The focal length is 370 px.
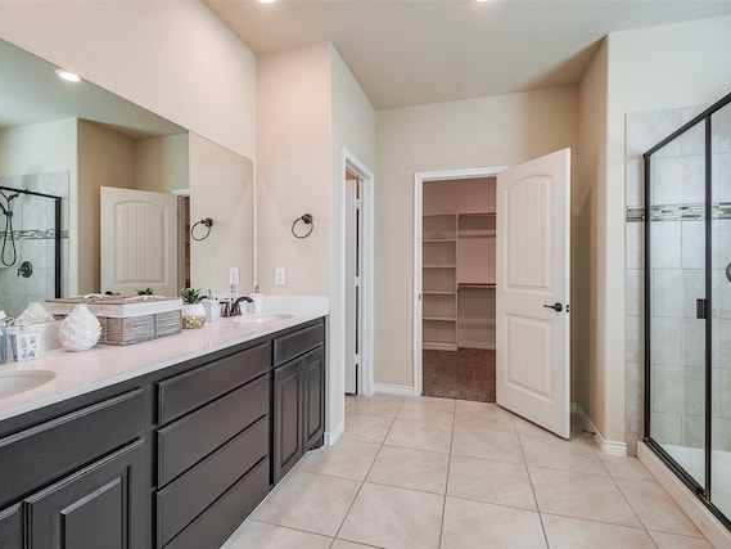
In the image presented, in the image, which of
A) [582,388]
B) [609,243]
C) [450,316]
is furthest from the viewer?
[450,316]

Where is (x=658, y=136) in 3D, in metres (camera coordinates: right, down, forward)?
(1.90, -0.89, 2.40)

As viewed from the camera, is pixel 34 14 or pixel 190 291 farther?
pixel 190 291

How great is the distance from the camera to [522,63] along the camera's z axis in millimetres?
2814

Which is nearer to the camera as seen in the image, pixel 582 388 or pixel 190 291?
pixel 190 291

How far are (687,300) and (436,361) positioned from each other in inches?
117

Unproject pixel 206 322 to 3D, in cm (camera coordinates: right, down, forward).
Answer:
(-95, 28, 218)

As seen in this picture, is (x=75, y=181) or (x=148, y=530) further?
(x=75, y=181)

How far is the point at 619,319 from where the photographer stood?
2463mm

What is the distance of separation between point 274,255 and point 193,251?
0.57 m

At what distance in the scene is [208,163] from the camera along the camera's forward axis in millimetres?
2270

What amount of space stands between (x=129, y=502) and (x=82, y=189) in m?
1.23

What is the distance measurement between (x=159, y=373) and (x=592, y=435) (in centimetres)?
292

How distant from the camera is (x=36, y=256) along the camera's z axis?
1.42 m

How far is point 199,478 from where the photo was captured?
54.3 inches

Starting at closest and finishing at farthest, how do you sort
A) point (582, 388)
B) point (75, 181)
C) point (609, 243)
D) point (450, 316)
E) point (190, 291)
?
point (75, 181) < point (190, 291) < point (609, 243) < point (582, 388) < point (450, 316)

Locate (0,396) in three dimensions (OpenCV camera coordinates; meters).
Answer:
(-1.07, 0.36, 1.07)

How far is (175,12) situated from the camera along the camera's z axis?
1966 mm

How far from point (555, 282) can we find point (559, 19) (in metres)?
1.71

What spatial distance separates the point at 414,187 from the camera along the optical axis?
354 centimetres

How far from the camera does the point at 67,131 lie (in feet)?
4.99

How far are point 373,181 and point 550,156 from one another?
153 centimetres

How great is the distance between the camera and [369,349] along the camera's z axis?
11.4 ft
